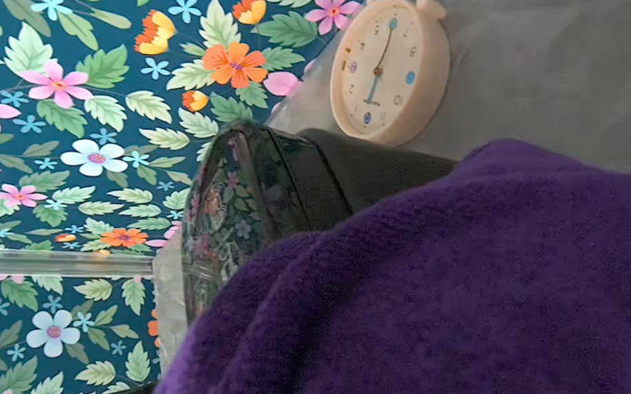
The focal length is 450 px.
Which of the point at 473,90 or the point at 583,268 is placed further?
the point at 473,90

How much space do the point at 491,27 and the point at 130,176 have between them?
0.584m

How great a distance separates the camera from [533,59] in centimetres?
36.0

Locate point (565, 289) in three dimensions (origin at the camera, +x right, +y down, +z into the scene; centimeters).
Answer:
(3.3, 1.2, 5.9)

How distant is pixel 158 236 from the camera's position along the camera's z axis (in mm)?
950

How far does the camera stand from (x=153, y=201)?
0.828 m

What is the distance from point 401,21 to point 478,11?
66 mm

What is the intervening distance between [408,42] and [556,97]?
0.139m

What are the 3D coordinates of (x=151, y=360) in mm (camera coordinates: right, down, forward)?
(-353, 332, 959)

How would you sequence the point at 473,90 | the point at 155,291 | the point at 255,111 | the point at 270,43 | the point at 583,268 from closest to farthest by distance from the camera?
the point at 583,268 < the point at 473,90 < the point at 270,43 < the point at 255,111 < the point at 155,291

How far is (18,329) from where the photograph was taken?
2.826ft

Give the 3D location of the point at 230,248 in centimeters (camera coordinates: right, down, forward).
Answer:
(-3.8, 2.2, 20.6)

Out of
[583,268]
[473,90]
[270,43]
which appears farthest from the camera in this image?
[270,43]

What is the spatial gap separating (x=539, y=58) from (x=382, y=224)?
34.8 centimetres

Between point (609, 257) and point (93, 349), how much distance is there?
1024 mm

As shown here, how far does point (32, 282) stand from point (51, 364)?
6.41 inches

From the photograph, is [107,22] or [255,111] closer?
[107,22]

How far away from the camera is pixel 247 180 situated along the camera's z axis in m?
0.207

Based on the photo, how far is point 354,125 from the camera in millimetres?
467

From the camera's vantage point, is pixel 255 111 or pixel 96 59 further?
pixel 255 111

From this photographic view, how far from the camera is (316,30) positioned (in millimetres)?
568

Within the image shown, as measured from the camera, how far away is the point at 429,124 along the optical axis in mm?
430

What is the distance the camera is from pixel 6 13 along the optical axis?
0.477m
